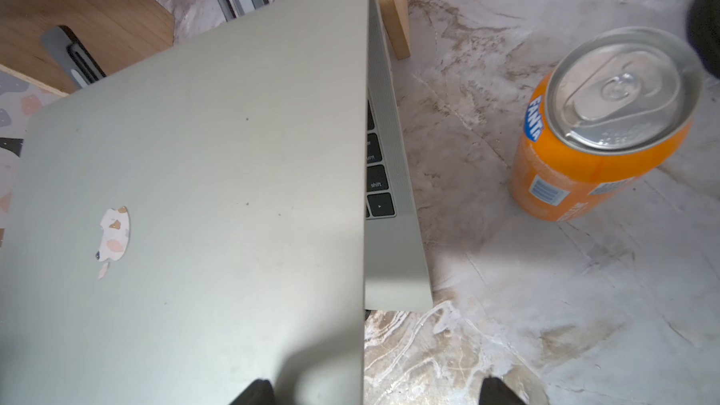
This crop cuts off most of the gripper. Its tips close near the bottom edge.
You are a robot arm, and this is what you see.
Question: How far across, left or right, is the orange can at [609, 114] from the jaws?
[A] right 3.9 inches [B] left 3.9 inches
Answer: [A]

Question: Tell me the along-axis distance from the gripper's tips to the orange can at [609, 114].
[A] 13.5 inches [B] 4.4 inches [C] 2.5 inches [D] 7.7 inches
Answer: [C]

